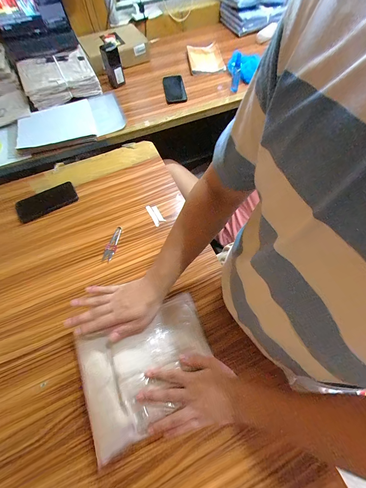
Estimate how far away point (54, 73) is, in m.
0.804
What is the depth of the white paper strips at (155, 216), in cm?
62.9
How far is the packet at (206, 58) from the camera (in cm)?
97.9
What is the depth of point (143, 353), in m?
0.415
